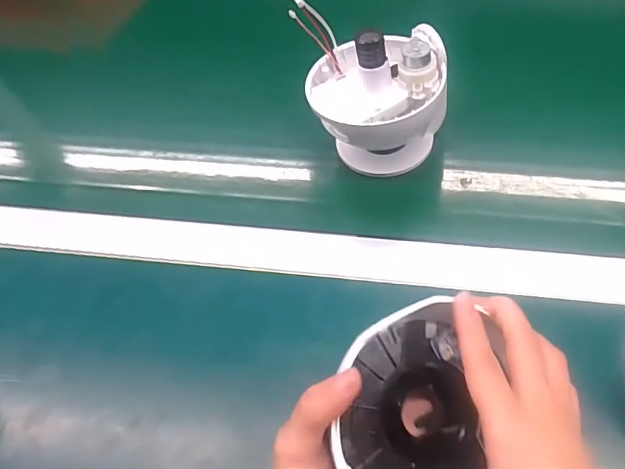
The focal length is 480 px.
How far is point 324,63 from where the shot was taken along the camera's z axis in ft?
1.435

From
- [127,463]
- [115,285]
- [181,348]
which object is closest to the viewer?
[127,463]

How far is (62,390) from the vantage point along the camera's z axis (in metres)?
0.384

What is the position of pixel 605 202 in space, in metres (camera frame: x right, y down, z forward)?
(0.252, -0.028, 0.373)

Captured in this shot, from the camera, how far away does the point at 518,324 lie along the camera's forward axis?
233 millimetres

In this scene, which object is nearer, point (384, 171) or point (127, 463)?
point (127, 463)

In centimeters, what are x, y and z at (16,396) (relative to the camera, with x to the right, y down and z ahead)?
(-20.8, 11.8, 38.9)

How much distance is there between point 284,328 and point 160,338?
9.5 centimetres

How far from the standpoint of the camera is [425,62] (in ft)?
1.261

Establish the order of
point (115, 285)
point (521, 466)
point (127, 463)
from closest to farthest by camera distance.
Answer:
point (521, 466), point (127, 463), point (115, 285)

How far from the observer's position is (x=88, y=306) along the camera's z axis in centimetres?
41.9

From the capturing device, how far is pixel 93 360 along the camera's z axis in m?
0.390

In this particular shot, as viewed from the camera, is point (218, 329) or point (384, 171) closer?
point (218, 329)

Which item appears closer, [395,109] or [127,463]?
[127,463]

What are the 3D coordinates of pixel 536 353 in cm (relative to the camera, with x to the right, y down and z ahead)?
(11.4, 6.1, 22.6)

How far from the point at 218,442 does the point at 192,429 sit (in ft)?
0.069

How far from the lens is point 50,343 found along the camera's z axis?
0.404 meters

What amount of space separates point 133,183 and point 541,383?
409 millimetres

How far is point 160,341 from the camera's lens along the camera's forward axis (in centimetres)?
39.0

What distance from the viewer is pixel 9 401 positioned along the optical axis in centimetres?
38.9

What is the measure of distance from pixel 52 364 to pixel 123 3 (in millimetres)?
643

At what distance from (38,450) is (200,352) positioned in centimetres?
11.8

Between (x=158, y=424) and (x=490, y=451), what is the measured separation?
239 millimetres
